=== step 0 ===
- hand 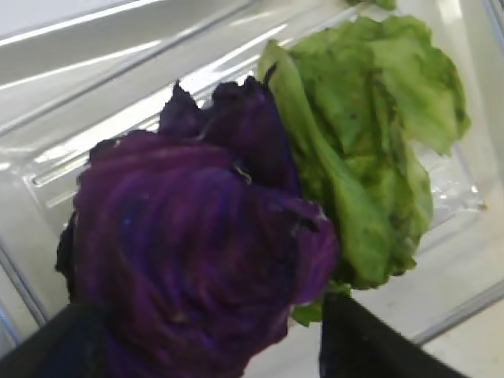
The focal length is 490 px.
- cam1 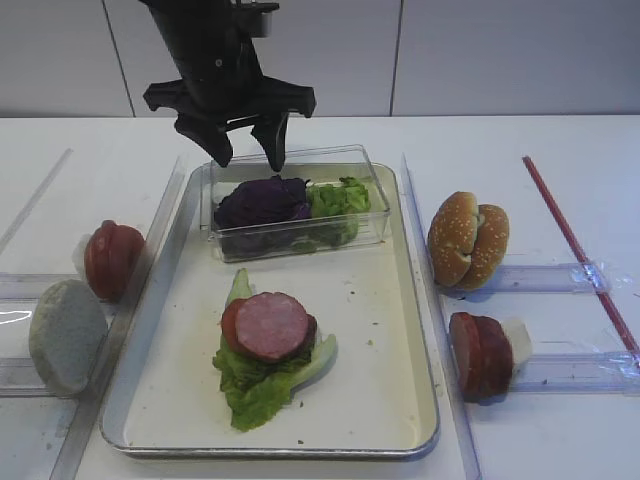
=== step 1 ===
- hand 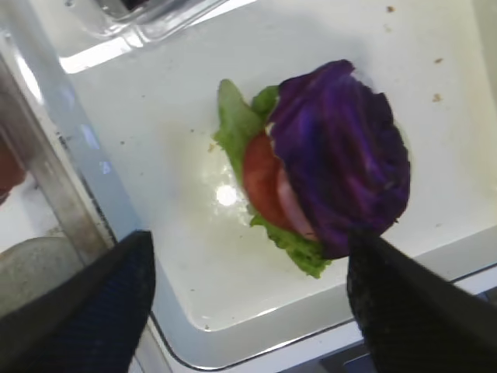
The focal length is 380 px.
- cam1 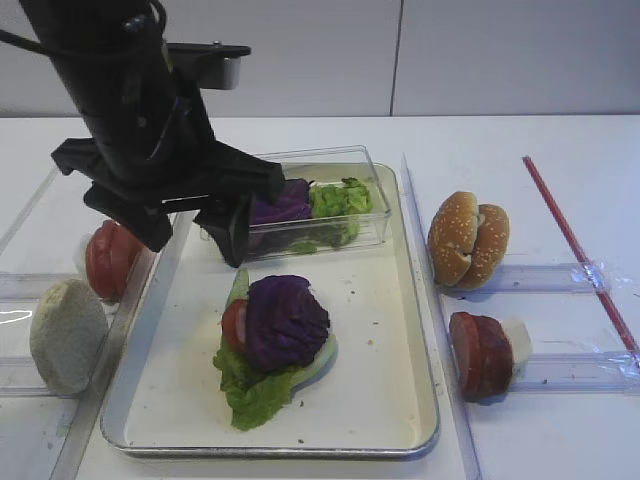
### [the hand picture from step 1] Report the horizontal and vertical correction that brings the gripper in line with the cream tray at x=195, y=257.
0.035 meters left, 0.072 meters down

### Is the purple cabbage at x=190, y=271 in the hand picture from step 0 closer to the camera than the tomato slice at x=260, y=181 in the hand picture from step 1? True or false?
True

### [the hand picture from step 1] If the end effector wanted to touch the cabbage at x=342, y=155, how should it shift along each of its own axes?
0.044 meters right, 0.010 meters up, 0.067 meters forward

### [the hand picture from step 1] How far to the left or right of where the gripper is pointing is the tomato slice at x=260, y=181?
0.006 meters right

